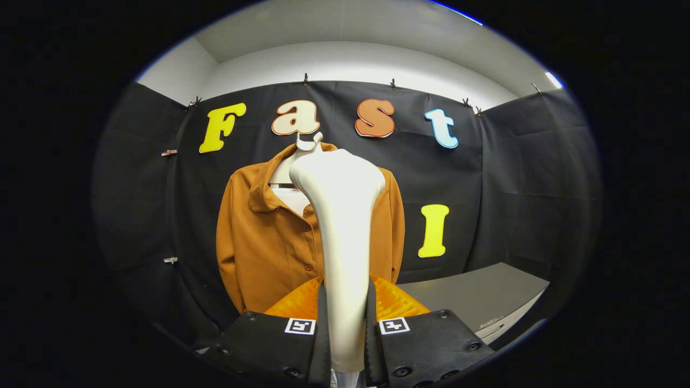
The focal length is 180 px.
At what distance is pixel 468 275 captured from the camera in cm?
45.7

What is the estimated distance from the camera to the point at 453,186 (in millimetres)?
810

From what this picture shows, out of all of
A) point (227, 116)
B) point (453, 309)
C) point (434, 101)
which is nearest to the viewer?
point (453, 309)

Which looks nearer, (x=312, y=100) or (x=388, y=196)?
(x=388, y=196)

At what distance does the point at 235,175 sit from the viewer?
349 millimetres

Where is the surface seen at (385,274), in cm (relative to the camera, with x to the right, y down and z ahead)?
(7.7, 17.4, 33.2)

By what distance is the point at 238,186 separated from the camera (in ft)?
1.125

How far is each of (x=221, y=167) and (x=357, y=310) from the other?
0.862 m

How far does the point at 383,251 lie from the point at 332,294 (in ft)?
0.828

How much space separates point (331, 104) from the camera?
74.0cm

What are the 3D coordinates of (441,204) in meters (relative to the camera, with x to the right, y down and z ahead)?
(0.475, 0.019, 0.805)

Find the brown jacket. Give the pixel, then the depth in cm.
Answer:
[263, 237], 32.7 cm

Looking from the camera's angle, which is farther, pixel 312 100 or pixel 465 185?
pixel 465 185

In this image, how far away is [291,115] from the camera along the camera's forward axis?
27.73 inches

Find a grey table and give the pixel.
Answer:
(480,302)

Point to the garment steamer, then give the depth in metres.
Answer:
[340,216], 0.118 metres

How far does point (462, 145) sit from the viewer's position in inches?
31.70

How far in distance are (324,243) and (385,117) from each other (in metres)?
0.835

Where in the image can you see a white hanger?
(302, 147)

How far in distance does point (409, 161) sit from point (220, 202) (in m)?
0.912

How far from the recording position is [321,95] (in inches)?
28.71
